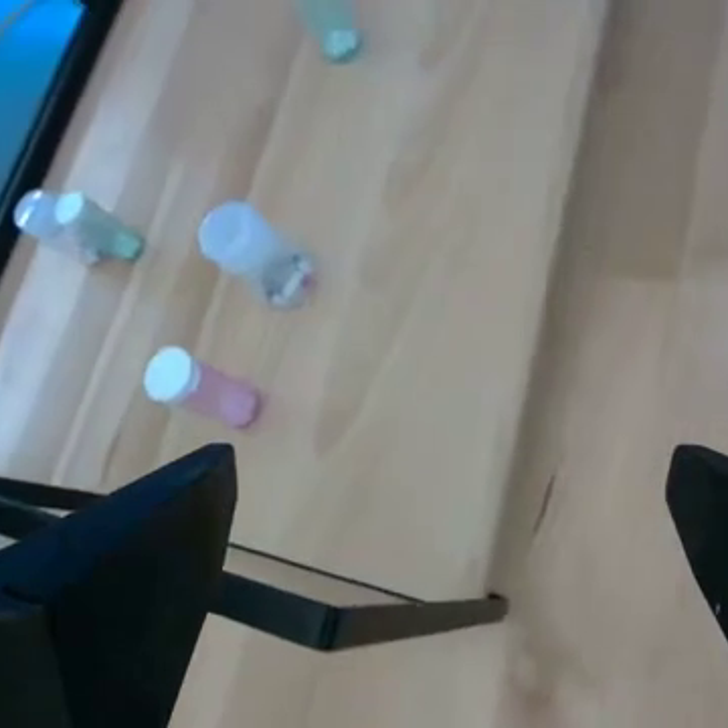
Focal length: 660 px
For the fingers to point straight at the black rod near <261, 587>, how much horizontal and vertical travel is needed? Roughly is fine. Spell it out.
four centimetres to the left, five centimetres down

How far is the pink bottle near <203, 385> beyond where the jaws currently end, along the gripper axis? Roughly is fine. Spell it out.
nineteen centimetres

Operator check: the pink bottle near <203, 385> left or right of TCP?
left

What is the depth value of the black rod near <261, 587>? Roughly is fine. Spell it out.
seventeen centimetres

